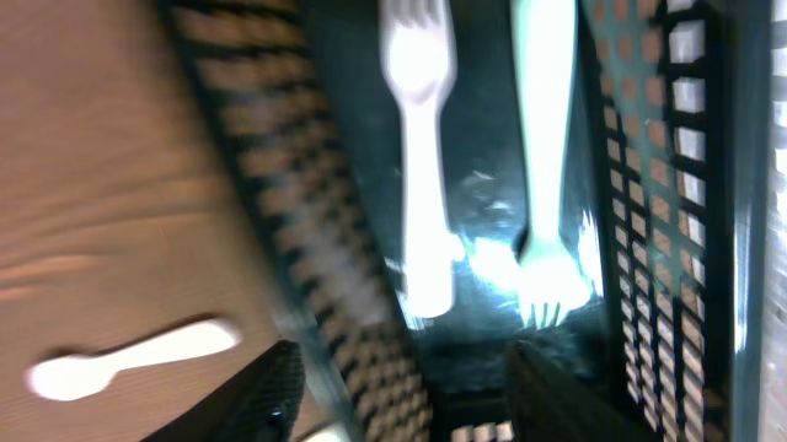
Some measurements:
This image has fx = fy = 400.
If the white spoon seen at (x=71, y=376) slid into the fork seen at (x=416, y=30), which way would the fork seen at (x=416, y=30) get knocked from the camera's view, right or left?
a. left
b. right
b
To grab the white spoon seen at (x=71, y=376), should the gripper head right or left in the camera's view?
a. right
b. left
b
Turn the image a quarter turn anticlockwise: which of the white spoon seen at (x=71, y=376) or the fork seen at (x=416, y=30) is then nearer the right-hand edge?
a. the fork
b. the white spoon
b
